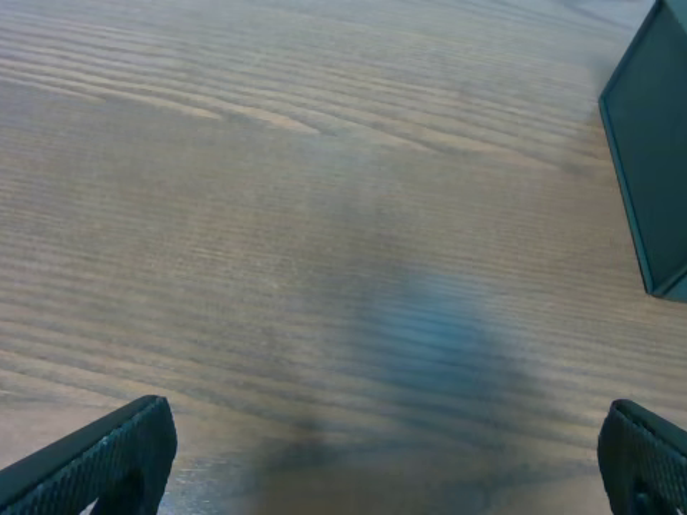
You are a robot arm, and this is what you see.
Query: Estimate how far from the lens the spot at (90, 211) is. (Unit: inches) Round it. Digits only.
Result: 10
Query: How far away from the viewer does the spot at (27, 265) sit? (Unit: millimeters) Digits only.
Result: 232
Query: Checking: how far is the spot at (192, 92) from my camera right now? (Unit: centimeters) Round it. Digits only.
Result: 31
